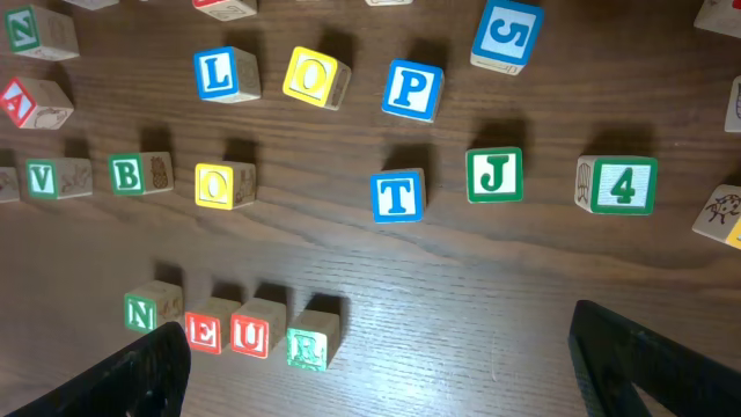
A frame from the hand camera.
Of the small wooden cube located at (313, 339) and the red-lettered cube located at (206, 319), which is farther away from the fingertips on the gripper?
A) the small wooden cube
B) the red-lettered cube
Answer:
B) the red-lettered cube
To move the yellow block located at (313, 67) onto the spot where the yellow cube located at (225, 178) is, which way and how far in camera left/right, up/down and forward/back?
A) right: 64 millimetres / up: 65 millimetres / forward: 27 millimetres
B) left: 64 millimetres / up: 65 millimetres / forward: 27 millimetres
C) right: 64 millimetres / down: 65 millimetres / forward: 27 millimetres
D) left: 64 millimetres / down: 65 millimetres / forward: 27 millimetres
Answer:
D) left: 64 millimetres / down: 65 millimetres / forward: 27 millimetres
